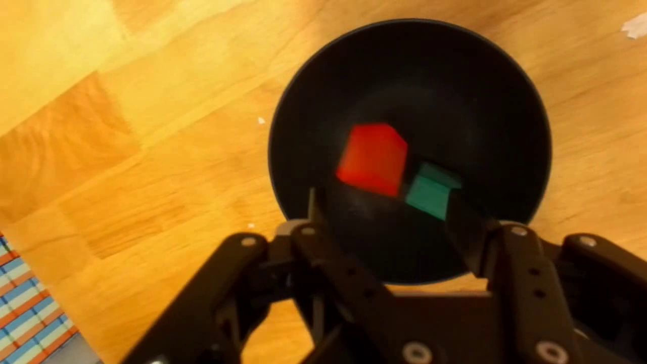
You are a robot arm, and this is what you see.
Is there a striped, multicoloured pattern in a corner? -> Yes, at the lower left.
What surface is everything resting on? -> It is a light, warm-toned wooden surface.
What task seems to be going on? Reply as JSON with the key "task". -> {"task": "picking up or placing small objects in a bowl"}
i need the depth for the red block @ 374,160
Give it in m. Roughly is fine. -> 0.24
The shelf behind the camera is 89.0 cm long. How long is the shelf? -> 89.0 cm
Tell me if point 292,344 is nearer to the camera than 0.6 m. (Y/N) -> Y
